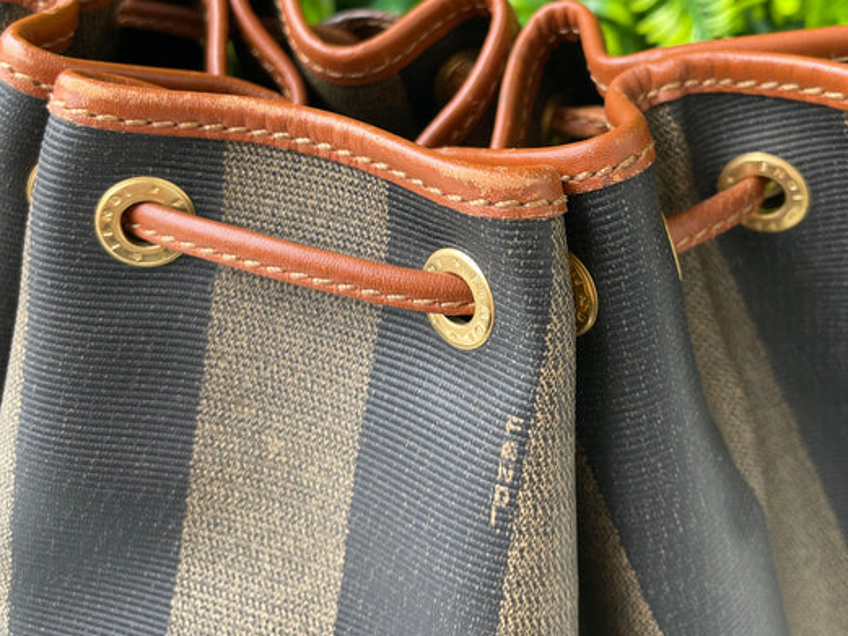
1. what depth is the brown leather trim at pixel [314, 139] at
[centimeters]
22.3cm
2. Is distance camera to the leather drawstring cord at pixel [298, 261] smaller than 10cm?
No
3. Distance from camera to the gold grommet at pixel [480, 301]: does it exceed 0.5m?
No
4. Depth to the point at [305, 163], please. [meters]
0.227m
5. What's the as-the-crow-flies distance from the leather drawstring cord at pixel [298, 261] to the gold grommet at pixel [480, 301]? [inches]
1.4in
